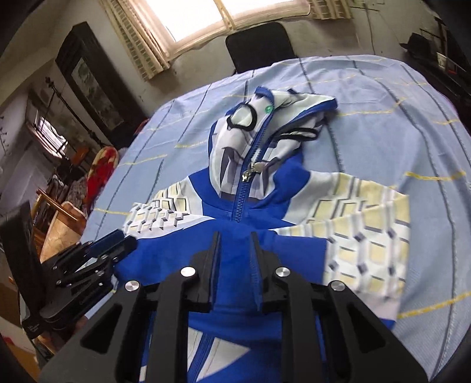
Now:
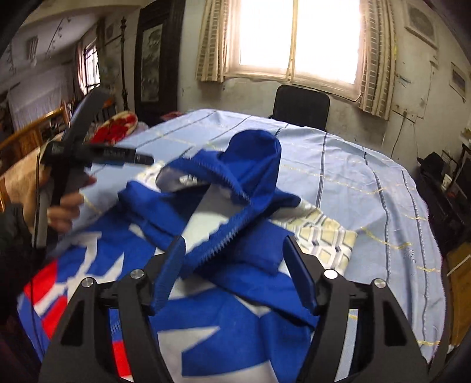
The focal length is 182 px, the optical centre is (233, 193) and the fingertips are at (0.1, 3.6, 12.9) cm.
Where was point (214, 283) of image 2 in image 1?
[247, 346]
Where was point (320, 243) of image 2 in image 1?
[365, 235]
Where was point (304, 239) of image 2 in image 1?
[343, 236]
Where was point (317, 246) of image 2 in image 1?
[363, 240]
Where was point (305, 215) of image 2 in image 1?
[331, 192]
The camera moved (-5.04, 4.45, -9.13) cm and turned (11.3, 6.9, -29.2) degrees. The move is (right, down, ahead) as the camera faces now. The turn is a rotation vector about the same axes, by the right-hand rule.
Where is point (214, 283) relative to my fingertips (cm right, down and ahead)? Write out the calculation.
Match in image 1: (247, 346)
Lens distortion: too large to triangulate
Depth by eye ≈ 17.9 cm
Right of the camera ≈ -2.1 cm
Down from the camera ≈ 9.7 cm
Offset = (right, down, depth) - fingertips = (-2.1, 9.7, 17.9) - (0.1, 3.6, 12.9) = (-2.2, 6.1, 5.0) cm
If I closed now, would that point be between the fingertips? no
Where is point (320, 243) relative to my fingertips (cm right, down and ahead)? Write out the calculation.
Match in image 1: (365, 235)
Lens distortion: too large to triangulate
Depth by eye ≈ 21.7 cm
Right of the camera ≈ 11.6 cm
Down from the camera ≈ 6.6 cm
Offset = (right, down, depth) - fingertips = (11.6, 6.6, 21.7) - (0.1, 3.6, 12.9) = (11.5, 3.0, 8.8) cm
If I closed now, would that point be between the fingertips? no
